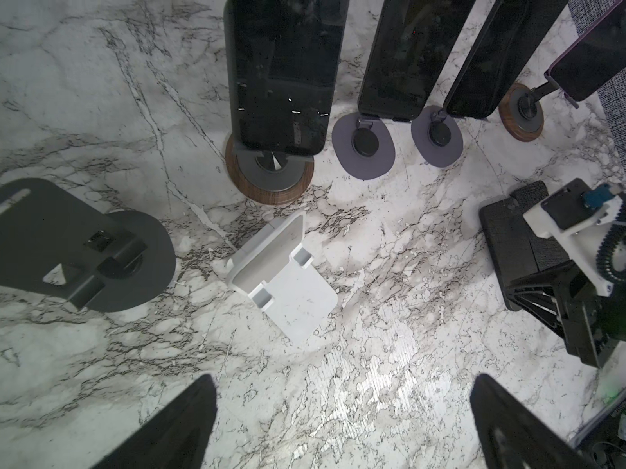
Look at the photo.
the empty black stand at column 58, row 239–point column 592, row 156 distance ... 28.5 inches.
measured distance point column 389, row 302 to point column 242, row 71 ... 10.1 inches.
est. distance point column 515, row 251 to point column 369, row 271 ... 9.0 inches.
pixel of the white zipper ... No white zipper visible.
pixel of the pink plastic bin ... Not visible.
